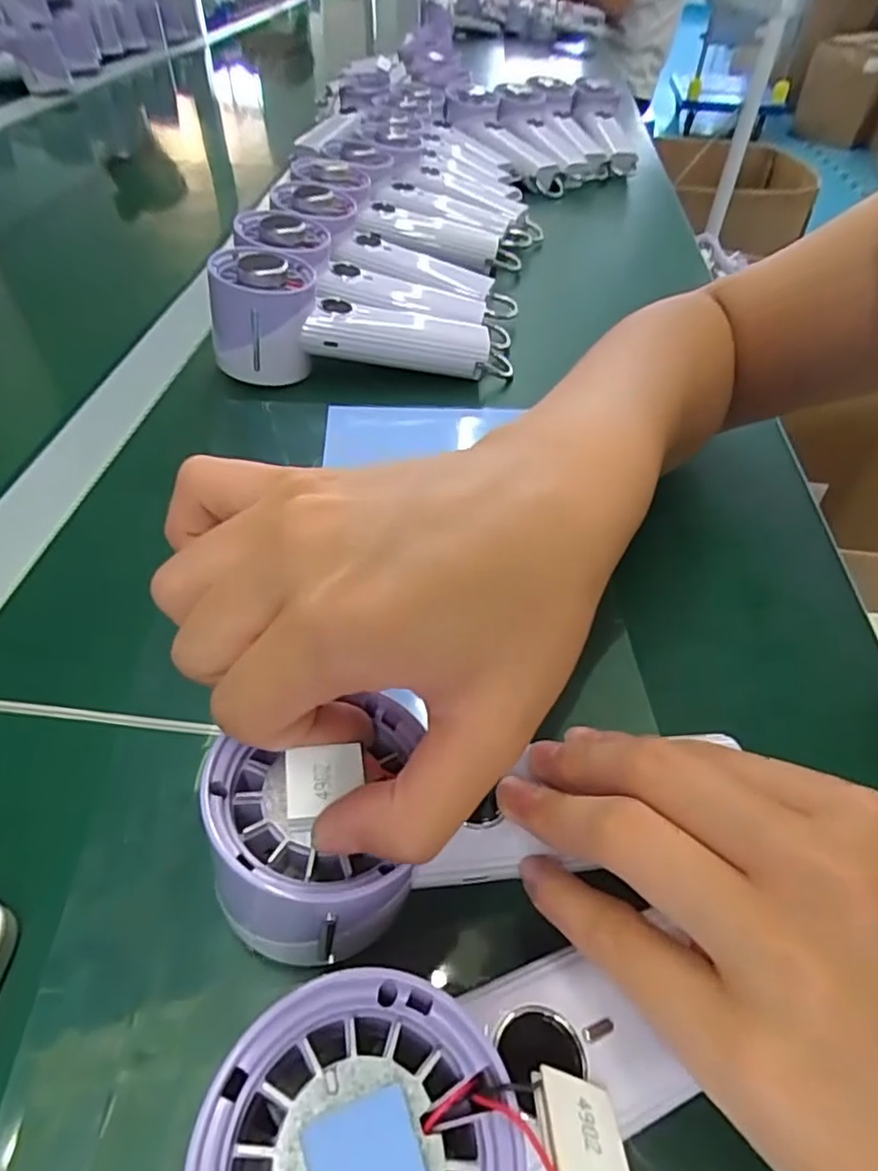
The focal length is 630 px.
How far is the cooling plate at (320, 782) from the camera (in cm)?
16.7
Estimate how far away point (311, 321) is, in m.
0.37
